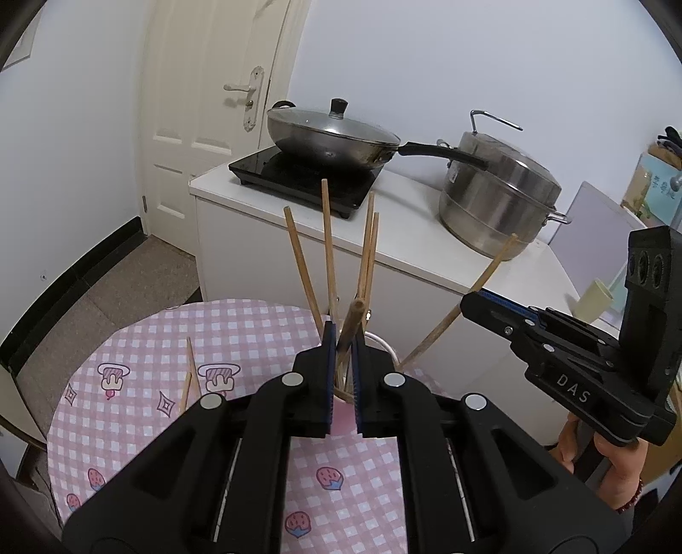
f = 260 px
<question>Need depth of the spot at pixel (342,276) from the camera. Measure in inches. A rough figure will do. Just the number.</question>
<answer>19</answer>
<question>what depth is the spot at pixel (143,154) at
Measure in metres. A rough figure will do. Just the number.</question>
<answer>1.05</answer>
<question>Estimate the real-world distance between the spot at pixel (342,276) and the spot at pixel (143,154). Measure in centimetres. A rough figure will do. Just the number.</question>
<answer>138</answer>
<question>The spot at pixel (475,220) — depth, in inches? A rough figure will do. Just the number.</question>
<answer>20</answer>
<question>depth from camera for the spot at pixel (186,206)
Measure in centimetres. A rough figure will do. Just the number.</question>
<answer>117</answer>
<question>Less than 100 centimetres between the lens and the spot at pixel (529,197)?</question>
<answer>Yes</answer>
